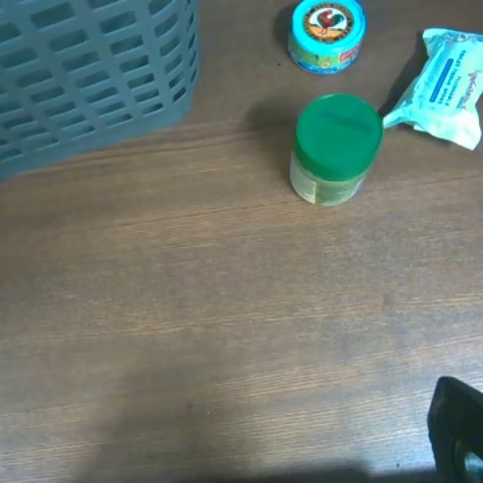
The span of the green-lidded jar along its longest direction is 3.7 in.
The range from the camera to the white-green packet is 15.8 in.
The green-lidded jar is roughly 2.4 in across.
Taking depth into account, the white-green packet seen at <470, 55> and the green-lidded jar seen at <338, 129> are 6.9 in apart.
